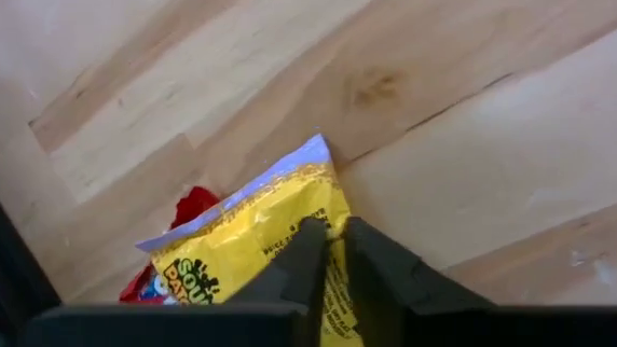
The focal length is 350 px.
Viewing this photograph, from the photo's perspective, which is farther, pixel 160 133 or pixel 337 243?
pixel 160 133

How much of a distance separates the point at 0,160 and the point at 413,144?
0.614 feet

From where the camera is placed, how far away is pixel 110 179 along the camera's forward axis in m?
0.15

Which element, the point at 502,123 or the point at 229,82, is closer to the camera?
the point at 502,123

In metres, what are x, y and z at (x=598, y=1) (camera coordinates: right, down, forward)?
(0.074, -0.044, 0.089)

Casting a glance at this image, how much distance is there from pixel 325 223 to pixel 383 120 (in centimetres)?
3.8

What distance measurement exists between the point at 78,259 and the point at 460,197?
0.17 m

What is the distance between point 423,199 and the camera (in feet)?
0.37

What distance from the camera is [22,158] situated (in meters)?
0.16

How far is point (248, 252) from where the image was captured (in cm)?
10.8

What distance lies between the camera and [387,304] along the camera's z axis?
0.07 meters

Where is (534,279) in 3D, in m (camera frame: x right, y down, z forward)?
(0.070, 0.033, 0.108)

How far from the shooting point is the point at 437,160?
0.356ft

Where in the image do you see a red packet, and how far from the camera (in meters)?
(195,204), 0.131 meters

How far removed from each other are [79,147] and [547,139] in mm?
173

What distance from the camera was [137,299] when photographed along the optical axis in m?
0.14

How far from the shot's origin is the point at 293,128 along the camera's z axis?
119 mm

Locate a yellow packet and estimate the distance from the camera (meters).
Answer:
(248, 247), 0.109 meters
